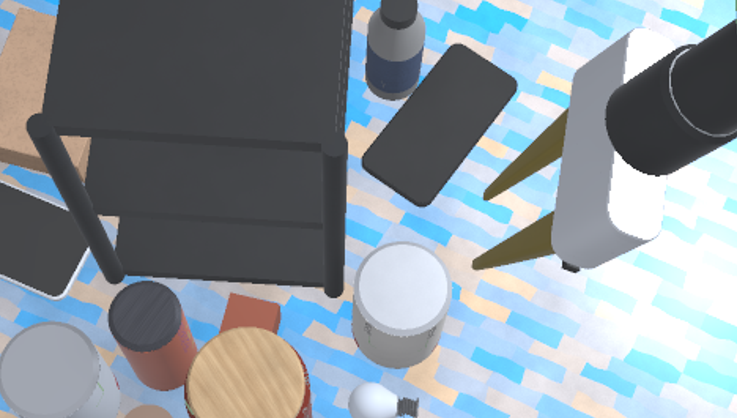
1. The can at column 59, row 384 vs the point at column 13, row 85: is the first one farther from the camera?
No.
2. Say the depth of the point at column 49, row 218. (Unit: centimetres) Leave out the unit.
110.3
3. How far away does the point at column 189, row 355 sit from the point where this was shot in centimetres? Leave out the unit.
102.0
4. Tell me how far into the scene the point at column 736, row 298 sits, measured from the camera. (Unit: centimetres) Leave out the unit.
110.2
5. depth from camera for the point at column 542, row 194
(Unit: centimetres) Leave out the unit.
113.1
